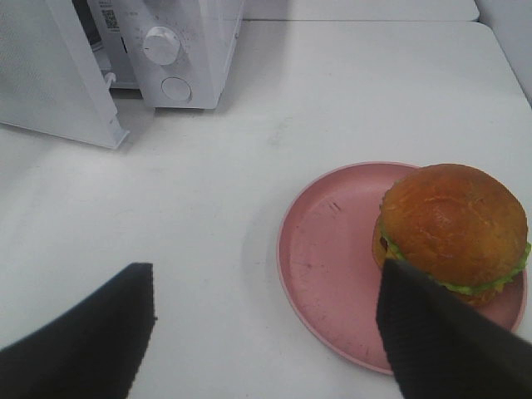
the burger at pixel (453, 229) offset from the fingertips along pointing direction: 163 mm
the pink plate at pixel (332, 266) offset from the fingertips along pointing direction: 232 mm
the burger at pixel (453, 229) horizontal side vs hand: Right
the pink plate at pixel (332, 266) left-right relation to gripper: Right
